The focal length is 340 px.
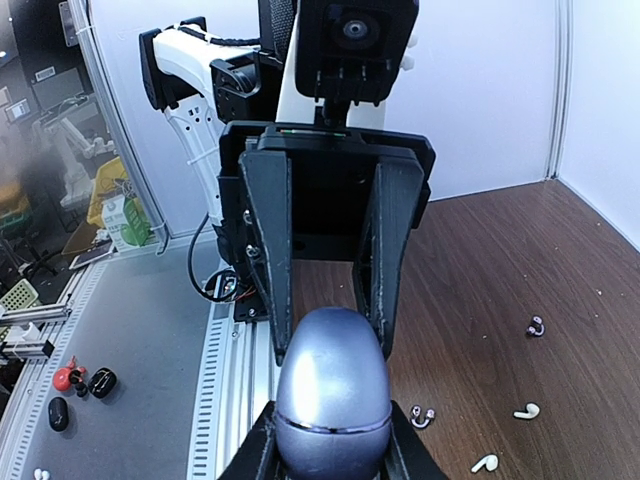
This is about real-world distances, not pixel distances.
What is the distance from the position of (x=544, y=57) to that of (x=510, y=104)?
0.153 meters

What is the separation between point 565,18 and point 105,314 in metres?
1.201

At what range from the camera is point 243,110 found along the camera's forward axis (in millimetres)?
237

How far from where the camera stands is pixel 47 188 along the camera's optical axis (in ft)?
8.249

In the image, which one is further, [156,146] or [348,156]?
[156,146]

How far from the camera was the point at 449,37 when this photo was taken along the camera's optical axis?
568mm

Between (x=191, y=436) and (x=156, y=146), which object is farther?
(x=156, y=146)

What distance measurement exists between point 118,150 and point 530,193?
0.934 metres

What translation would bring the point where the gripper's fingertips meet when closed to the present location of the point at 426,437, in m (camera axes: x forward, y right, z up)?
(0.244, 0.117, -0.178)

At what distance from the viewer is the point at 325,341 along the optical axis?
76 mm

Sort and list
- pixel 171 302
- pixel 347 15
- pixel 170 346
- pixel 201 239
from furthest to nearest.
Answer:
pixel 201 239 > pixel 171 302 > pixel 170 346 > pixel 347 15

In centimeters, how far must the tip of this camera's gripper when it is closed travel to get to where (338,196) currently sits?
10.0

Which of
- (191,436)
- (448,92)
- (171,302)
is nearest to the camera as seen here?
(191,436)

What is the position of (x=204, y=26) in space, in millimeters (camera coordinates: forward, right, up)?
(369, -159, 279)

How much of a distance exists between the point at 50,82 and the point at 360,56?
836 millimetres

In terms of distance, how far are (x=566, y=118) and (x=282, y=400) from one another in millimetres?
912

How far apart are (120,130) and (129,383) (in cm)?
50.1

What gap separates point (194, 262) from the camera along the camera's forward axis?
2.246 ft

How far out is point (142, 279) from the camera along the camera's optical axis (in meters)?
0.661

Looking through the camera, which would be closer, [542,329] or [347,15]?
[347,15]

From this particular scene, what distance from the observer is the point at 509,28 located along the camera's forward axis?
0.558m

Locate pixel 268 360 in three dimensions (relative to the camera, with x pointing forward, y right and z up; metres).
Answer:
(0.463, -0.081, -0.177)

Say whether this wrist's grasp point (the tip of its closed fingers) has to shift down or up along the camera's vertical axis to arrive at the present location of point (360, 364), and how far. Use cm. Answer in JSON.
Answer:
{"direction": "up", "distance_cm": 2.7}

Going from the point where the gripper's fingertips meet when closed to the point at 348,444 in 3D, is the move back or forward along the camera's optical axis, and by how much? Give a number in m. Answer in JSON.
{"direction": "back", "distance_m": 0.032}

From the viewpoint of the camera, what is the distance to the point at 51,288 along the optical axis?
203.8 cm

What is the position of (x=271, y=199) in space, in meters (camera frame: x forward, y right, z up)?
(0.121, -0.019, 0.014)

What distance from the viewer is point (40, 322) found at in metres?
0.586
